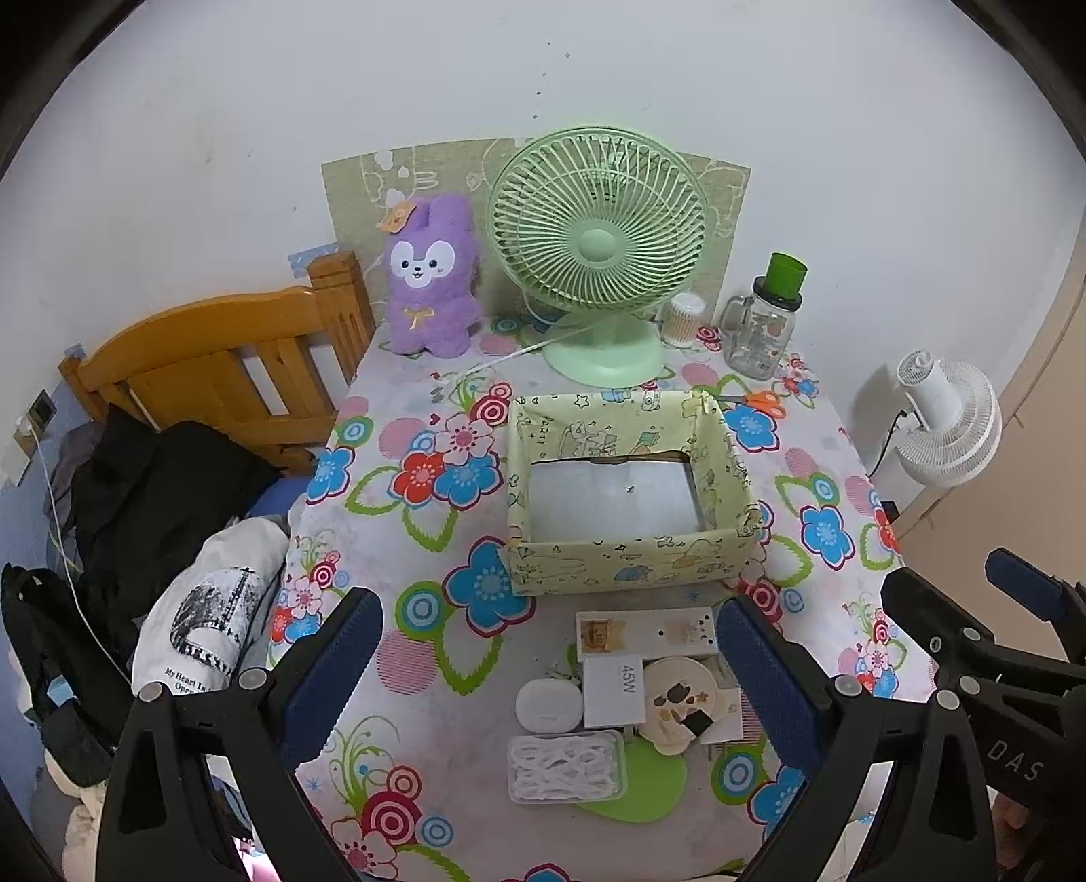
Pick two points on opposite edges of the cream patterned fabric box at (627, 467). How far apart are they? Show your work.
Real size ≈ 17.7 cm
Edge pixels: (622, 390), (636, 587)
Size in the image = √((636 − 622)² + (587 − 390)²) = 197 px
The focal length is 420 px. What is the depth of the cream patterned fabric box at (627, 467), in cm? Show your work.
Distance = focal length × real size / size in the image = 420 × 17.7 / 197 = 37.7 cm
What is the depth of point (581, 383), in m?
0.532
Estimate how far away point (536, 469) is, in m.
0.433
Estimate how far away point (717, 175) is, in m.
0.436
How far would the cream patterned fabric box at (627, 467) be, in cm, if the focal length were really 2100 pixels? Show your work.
Distance = focal length × real size / size in the image = 2100 × 17.7 / 197 = 188.7 cm
